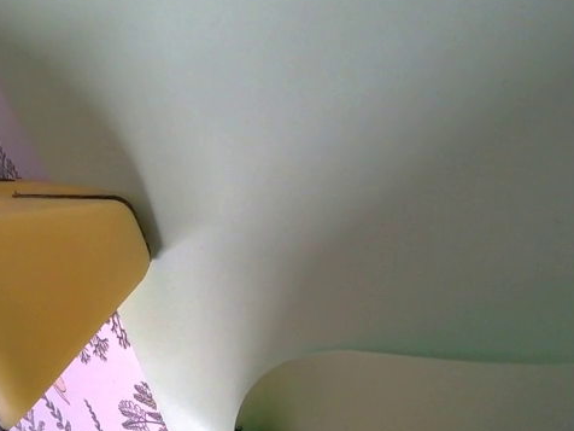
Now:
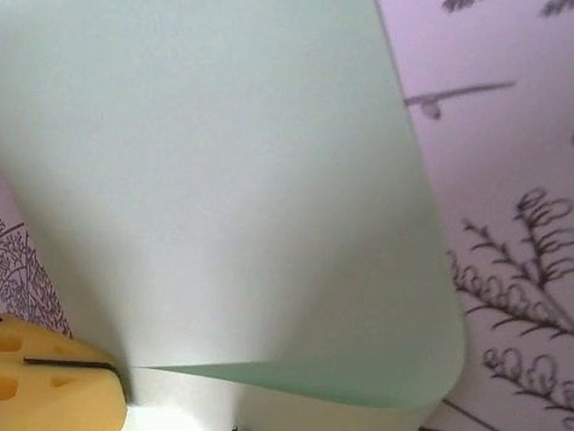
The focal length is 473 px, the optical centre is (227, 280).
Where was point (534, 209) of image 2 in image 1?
out of view
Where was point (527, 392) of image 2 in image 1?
out of view
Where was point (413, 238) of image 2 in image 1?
[557, 109]
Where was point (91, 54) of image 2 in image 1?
out of view
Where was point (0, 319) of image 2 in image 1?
moved
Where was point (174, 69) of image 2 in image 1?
out of view
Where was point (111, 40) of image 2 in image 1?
out of view
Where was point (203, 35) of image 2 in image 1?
out of view
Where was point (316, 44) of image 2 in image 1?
out of view
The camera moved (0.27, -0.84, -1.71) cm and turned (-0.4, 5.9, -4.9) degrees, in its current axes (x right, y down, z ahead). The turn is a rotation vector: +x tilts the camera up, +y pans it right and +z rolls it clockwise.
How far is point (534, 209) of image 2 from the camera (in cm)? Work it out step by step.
In image 1: out of view, so can't triangulate
Estimated depth ≈ 5.5 cm
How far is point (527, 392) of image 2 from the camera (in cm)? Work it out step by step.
In image 1: out of view, so can't triangulate
Estimated depth ≈ 6.2 cm
